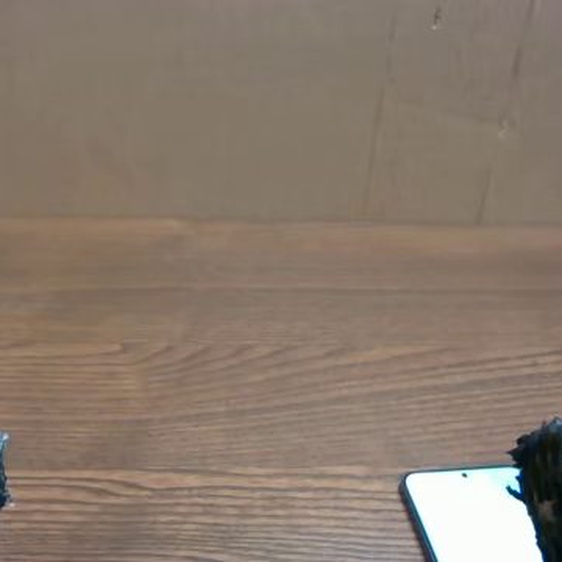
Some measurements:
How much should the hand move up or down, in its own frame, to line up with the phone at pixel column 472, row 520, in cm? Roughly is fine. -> Down: 16 centimeters.
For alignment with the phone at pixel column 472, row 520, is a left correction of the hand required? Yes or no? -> No.
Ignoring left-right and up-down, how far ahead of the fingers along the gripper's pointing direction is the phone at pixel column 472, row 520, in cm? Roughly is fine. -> 12 centimeters.
